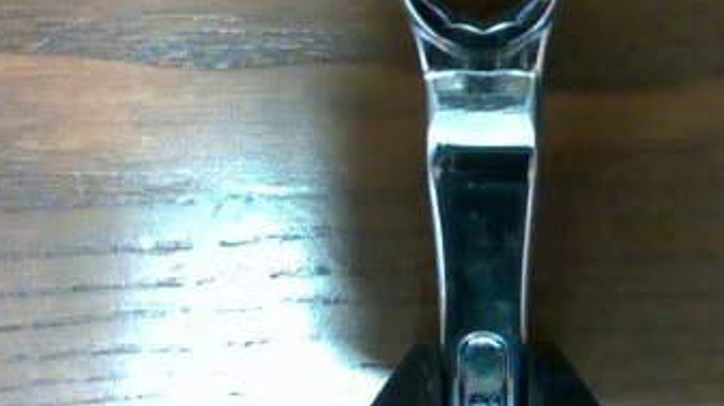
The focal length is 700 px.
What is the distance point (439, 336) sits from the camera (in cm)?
9.8

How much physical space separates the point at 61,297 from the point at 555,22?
0.077m

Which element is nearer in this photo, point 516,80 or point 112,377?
point 516,80

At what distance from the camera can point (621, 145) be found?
84 millimetres

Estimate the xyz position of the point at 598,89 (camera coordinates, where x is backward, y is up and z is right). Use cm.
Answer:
(-8.2, 1.4, 2.9)

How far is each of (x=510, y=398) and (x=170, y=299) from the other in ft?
0.159

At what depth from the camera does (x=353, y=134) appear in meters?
0.090

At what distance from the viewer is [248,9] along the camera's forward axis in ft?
0.285

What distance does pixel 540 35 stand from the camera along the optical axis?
78 mm

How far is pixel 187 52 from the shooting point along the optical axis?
9.0 centimetres

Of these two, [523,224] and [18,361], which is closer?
[523,224]

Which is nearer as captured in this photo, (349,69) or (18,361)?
(349,69)

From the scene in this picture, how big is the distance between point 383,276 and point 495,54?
0.113 feet

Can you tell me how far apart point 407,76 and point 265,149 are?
0.021 meters

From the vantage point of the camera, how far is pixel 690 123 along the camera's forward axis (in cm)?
8.1

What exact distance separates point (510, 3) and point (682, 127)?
1.05 inches

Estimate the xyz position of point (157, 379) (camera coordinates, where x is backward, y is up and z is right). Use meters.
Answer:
(-0.108, -0.025, -0.028)

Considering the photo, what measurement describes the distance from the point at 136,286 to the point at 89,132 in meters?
0.022

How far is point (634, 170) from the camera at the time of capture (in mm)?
85

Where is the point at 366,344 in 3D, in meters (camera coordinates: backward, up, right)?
(-0.100, -0.019, 0.001)

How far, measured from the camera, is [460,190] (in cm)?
8.2
